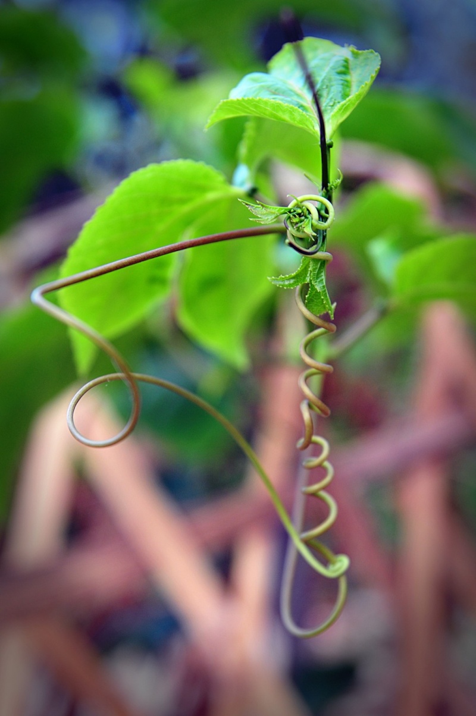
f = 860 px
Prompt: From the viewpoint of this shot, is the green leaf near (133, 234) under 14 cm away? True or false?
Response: False.

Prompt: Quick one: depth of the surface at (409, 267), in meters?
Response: About 0.268 m.

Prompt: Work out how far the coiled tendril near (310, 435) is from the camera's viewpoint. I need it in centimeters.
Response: About 19.3 cm.

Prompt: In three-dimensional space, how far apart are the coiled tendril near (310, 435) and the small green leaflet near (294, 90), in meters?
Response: About 0.076 m.

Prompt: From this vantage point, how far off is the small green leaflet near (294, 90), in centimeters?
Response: About 18.7 cm.

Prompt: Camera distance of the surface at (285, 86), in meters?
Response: About 0.188 m.

